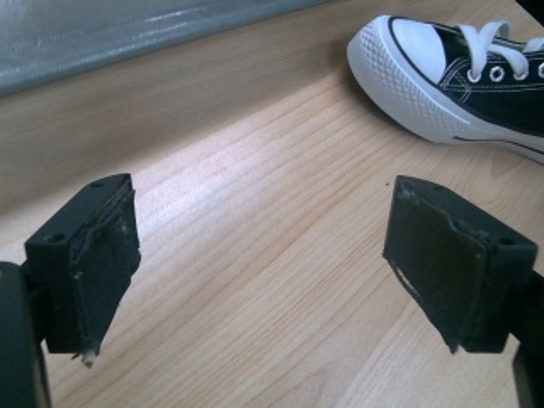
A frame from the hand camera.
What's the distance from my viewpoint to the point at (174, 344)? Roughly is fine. 0.15 metres
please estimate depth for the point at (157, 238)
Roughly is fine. 0.17 metres
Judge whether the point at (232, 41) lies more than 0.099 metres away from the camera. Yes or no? yes
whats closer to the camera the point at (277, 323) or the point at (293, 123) the point at (277, 323)
